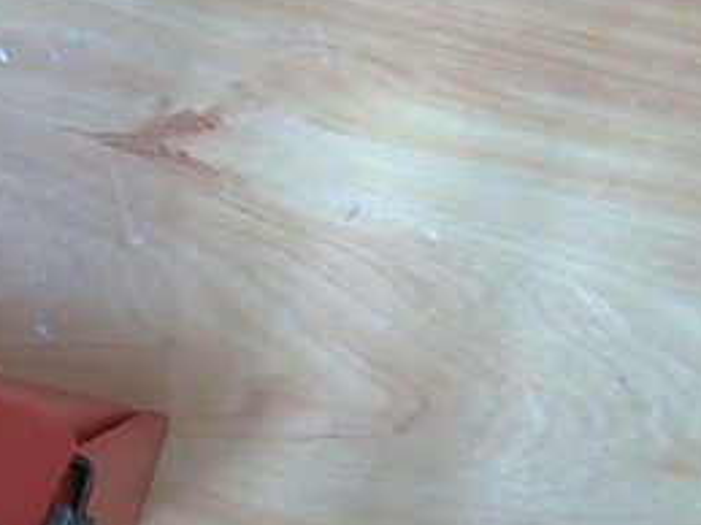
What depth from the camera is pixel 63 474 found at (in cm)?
13.7

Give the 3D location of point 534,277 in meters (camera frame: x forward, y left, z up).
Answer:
(0.227, -0.032, -0.003)

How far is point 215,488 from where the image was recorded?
224mm

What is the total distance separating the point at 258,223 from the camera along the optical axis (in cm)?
22.5

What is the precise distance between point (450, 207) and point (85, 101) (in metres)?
0.071

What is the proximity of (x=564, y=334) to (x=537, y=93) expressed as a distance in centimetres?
4.3

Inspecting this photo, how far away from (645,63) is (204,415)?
3.90 inches

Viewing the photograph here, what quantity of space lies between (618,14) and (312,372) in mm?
81

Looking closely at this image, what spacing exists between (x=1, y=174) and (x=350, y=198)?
0.067 meters

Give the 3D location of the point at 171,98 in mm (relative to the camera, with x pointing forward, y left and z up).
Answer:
(224, 34, 31)

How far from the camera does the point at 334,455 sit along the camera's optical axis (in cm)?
22.6

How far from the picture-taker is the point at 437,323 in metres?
0.227

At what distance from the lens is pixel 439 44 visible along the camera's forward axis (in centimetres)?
22.7

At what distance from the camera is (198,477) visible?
0.735 ft

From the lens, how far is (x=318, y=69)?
22.5 centimetres

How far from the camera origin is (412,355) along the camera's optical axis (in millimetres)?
226

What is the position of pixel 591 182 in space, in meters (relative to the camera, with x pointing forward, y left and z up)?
(0.228, -0.041, 0.013)

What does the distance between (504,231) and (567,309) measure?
1.8 cm
